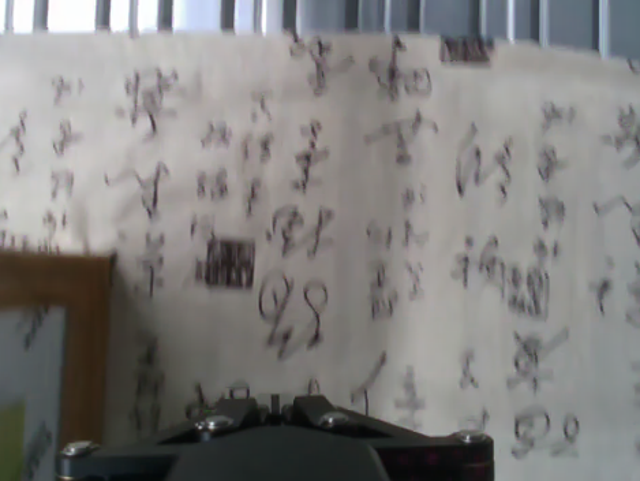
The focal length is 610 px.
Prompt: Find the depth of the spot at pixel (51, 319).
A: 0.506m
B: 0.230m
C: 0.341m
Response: C: 0.341m

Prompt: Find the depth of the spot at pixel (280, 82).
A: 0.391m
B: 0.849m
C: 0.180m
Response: A: 0.391m

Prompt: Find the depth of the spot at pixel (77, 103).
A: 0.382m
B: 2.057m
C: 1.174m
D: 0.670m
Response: A: 0.382m

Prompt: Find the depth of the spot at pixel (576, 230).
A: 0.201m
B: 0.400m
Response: B: 0.400m

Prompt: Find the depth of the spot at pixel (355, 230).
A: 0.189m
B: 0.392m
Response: B: 0.392m

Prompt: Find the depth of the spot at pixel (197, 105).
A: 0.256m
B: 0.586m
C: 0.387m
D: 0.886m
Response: C: 0.387m

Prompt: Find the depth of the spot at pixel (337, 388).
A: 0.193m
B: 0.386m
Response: B: 0.386m

